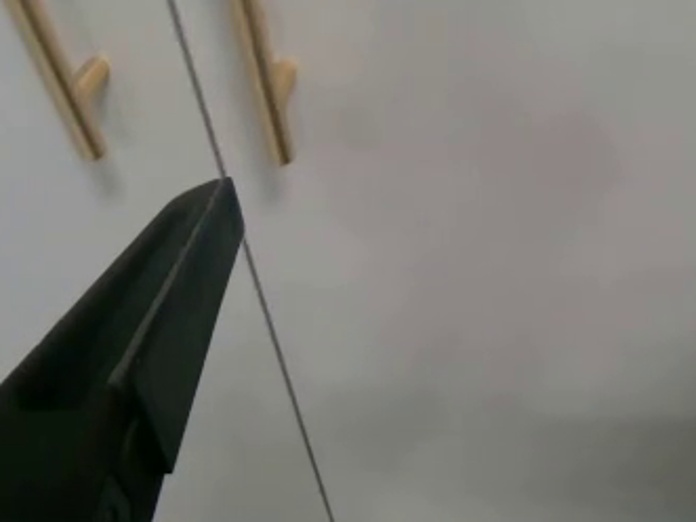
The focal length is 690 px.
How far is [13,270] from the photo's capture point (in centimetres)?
37.2

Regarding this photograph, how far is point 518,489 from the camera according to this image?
49.6 centimetres

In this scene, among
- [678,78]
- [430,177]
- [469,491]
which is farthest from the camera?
[469,491]

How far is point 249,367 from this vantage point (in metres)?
0.415

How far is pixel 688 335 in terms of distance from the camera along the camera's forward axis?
349 millimetres

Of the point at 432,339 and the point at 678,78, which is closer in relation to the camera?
the point at 678,78

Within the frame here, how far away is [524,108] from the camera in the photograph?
0.261 m

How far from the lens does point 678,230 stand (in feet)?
0.971

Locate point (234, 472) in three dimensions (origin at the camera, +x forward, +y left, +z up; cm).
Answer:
(51.8, 8.0, -15.4)

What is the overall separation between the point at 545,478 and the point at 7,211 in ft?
1.243

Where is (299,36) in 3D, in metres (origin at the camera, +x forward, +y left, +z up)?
(0.253, 0.017, 0.083)

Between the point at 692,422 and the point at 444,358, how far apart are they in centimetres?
17.0

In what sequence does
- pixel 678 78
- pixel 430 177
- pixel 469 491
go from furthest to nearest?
pixel 469 491 > pixel 430 177 > pixel 678 78

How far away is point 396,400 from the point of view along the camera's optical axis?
42.6 centimetres

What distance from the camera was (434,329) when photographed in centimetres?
37.0

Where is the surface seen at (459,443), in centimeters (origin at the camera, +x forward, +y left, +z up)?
(45.6, -7.6, -12.3)

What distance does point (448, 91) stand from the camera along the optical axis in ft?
0.854

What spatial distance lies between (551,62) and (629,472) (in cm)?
33.9

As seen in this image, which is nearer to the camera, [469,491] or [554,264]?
[554,264]

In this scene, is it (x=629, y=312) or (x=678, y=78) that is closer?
(x=678, y=78)

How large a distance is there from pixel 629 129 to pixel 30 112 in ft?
0.808

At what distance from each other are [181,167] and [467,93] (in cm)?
13.0

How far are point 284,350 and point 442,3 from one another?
0.748 ft
